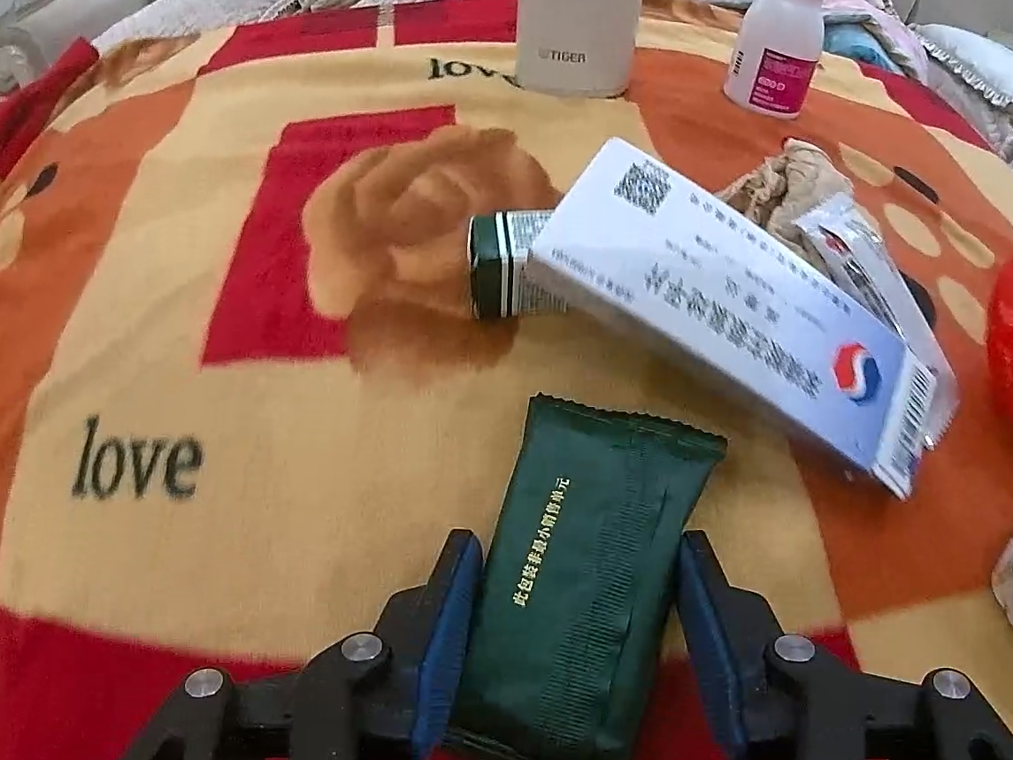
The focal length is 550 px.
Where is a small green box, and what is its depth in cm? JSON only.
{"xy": [505, 264], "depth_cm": 14.6}
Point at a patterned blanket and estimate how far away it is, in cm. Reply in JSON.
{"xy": [142, 299], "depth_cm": 15.3}
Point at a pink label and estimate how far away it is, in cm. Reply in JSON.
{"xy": [784, 51], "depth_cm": 23.5}
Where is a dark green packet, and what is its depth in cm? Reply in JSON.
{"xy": [585, 591], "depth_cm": 10.9}
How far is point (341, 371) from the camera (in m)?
0.148
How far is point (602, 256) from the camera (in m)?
0.130
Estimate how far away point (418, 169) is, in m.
0.200
